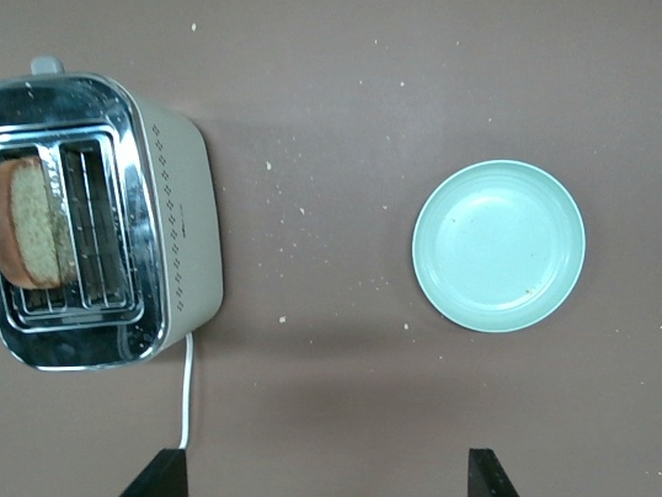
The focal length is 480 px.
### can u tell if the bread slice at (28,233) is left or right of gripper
left

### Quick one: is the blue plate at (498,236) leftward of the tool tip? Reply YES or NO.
NO

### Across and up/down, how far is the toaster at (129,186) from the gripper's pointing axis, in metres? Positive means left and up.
(+0.178, +0.117)

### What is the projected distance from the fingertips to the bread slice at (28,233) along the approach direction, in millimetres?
204

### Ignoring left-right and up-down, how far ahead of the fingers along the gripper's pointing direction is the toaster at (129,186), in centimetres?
23.4

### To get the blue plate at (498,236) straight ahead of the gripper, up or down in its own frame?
up

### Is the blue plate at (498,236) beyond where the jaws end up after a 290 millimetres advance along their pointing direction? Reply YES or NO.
YES

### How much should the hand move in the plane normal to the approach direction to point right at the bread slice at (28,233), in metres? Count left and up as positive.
(+0.243, +0.079)

